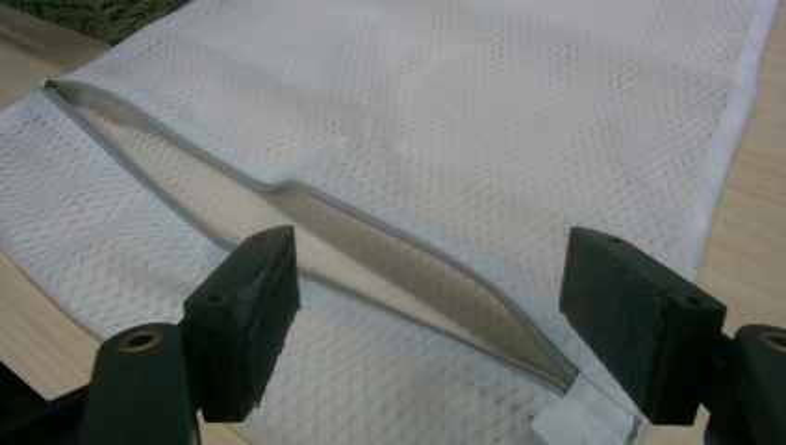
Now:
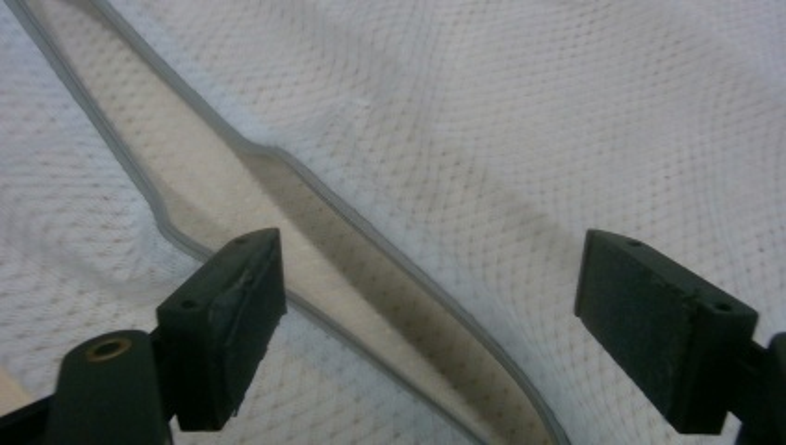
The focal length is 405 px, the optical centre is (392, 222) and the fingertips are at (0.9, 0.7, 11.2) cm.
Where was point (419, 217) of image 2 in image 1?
[399, 207]
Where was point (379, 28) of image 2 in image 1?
[343, 88]
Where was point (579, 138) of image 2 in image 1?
[509, 129]
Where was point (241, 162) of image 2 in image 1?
[265, 200]
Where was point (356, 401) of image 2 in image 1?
[379, 338]
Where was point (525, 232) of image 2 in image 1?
[481, 202]
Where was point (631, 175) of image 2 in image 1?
[555, 145]
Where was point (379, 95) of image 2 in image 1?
[352, 133]
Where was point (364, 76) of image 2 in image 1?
[340, 123]
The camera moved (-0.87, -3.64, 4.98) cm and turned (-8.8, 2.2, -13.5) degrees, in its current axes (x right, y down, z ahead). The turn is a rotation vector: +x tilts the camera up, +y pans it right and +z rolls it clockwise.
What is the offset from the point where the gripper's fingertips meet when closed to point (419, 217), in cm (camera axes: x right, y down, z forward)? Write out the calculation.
Same point in image 1: (399, 207)
Lens distortion: small
Corrected for the turn = (399, 207) rotated by (8.8, -2.2, 13.5) degrees = (394, 145)
Parallax in y = 145 - 217 = -72 px
Pixels from centre = 145 - 222 = -77 px
Depth = (focal length × move down - pixels from centre × move ahead) / parallax = (405 × (-3.64) - (-77) × 4.98) / (-72) = (-1474.2 - (-383.46)) / (-72) = -1090.74 / (-72) = 15.1 cm
Right of the camera = (x - centre x) × depth / focal length = (419 - 392) × 15.1 / 405 = 1.0 cm
Down from the camera = (y - centre y) × depth / focal length = (217 - 222) × 15.1 / 405 = -0.2 cm
Offset = (right, down, depth) - fingertips = (1.0, -0.2, 15.1) - (0.9, 0.7, 11.2) = (0.1, -0.9, 3.9) cm
If I closed now, would that point be between the fingertips? no
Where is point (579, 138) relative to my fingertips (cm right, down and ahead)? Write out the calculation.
Same point in image 1: (509, 129)
Lens distortion: small
Corrected for the turn = (509, 129) rotated by (8.8, -2.2, 13.5) degrees = (523, 92)
Parallax in x = 523 - 579 = -56 px
Pixels from centre = 523 - 392 = 131 px
Depth = (focal length × move right - pixels from centre × move ahead) / parallax = (405 × (-0.87) - 131 × 4.98) / (-56) = (-352.35 - 652.38) / (-56) = -1004.73 / (-56) = 17.9 cm
Right of the camera = (x - centre x) × depth / focal length = (579 - 392) × 17.9 / 405 = 8.3 cm
Down from the camera = (y - centre y) × depth / focal length = (138 - 222) × 17.9 / 405 = -3.7 cm
Offset = (right, down, depth) - fingertips = (8.3, -3.7, 17.9) - (0.9, 0.7, 11.2) = (7.4, -4.4, 6.7) cm
If I closed now, would that point be between the fingertips? no
